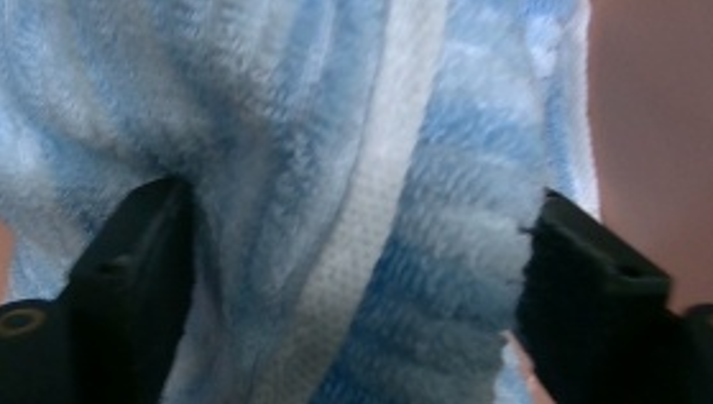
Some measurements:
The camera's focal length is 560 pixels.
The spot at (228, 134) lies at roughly 6.9 cm from the camera.
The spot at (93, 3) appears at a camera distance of 6.6 cm.
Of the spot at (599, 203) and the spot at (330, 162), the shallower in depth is the spot at (330, 162).
